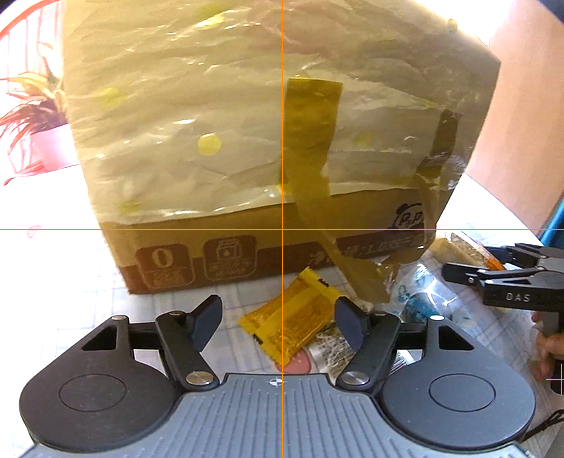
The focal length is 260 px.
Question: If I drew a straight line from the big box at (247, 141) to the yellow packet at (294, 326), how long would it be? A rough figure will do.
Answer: 13 centimetres

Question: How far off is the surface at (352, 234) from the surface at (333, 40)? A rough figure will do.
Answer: 14 centimetres

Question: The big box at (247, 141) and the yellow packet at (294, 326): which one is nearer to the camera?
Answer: the big box

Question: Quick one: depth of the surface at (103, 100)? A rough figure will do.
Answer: 9 centimetres

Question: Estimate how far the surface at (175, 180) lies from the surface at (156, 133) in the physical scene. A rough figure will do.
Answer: 3 centimetres

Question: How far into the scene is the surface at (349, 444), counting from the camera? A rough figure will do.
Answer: 4 centimetres

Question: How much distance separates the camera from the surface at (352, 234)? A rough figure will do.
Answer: 20 centimetres

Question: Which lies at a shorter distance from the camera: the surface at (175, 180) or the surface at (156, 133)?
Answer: the surface at (156, 133)

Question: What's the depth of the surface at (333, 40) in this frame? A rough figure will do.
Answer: 10 centimetres

